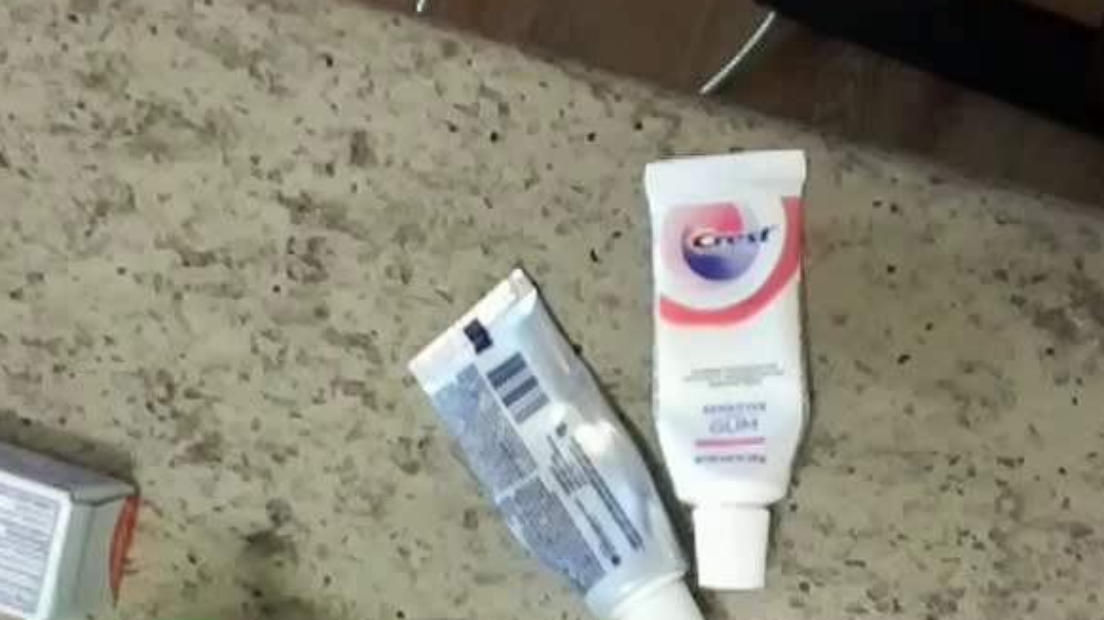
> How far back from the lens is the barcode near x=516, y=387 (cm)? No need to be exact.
Approximately 33 cm.
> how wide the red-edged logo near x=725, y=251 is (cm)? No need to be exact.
Probably around 3 cm.
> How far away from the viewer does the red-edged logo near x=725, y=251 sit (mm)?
About 321 mm from the camera.
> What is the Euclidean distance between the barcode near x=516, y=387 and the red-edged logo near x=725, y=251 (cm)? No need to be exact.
That's roughly 6 cm.
